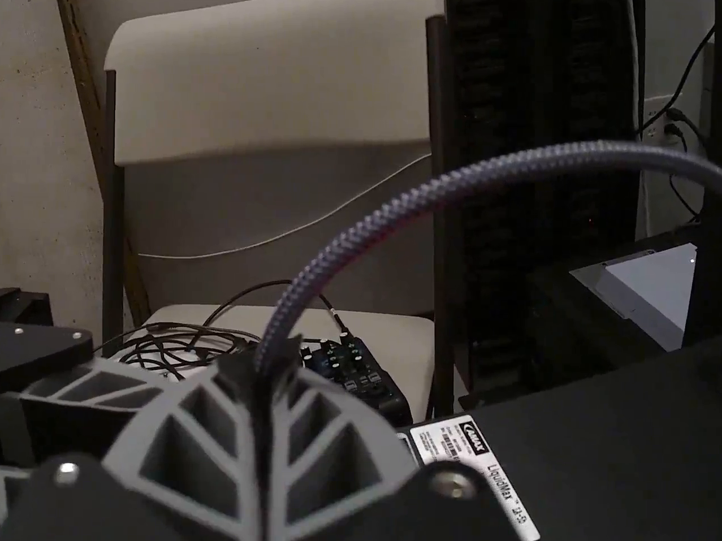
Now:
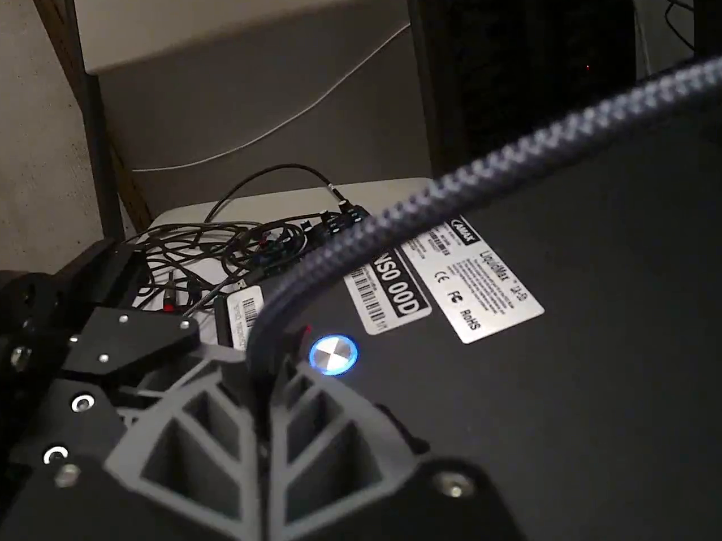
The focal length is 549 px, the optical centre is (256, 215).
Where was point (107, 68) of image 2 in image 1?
[136, 162]
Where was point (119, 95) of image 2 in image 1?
[141, 188]
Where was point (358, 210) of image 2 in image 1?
[357, 343]
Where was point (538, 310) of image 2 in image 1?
[538, 528]
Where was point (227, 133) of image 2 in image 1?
[235, 233]
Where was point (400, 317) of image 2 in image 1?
hidden
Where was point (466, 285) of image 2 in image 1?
hidden
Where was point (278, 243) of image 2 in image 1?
hidden
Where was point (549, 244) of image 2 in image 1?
[553, 460]
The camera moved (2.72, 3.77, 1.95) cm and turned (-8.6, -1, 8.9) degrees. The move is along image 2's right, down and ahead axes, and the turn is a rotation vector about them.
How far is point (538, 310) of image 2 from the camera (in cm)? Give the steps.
In image 1: (538, 528)
Lens distortion: too large to triangulate
Depth by eye ≈ 18.1 cm
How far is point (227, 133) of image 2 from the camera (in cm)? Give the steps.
In image 1: (235, 233)
Lens distortion: small
Without the rotation = (235, 233) rotated by (8.6, 1, -8.9) degrees = (241, 153)
Shift in y = 153 - 133 = 20 px
Pixels from centre = 153 - 215 = -62 px
Depth = (focal length × move down - pixels from centre × move ahead) / shift = (549 × 3.77 - (-62) × 1.95) / 20 = (2069.73 - (-120.9)) / 20 = 2190.63 / 20 = 109.5 cm
